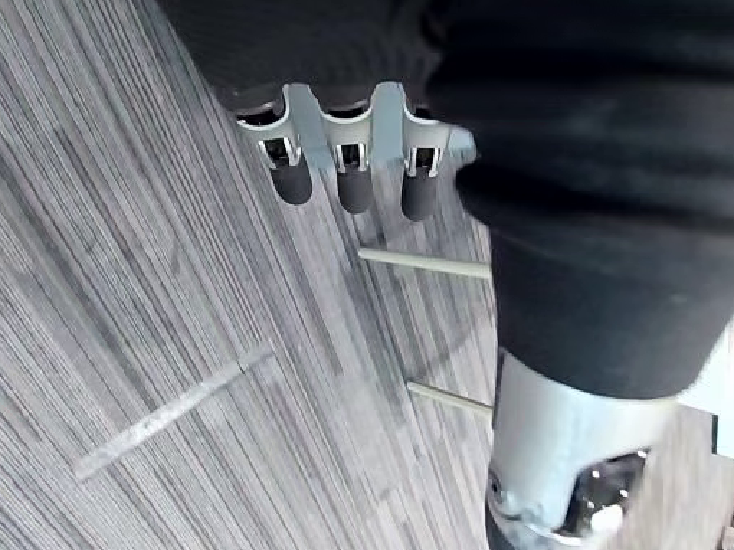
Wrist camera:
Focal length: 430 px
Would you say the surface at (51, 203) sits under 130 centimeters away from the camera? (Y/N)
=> Y
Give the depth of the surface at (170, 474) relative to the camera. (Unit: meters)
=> 0.684 meters
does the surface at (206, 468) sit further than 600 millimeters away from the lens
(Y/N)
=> Y
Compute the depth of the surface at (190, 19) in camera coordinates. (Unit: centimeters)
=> 6.5 centimeters
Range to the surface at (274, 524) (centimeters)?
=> 82.1 centimeters
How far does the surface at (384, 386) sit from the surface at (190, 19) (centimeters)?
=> 94.2 centimeters
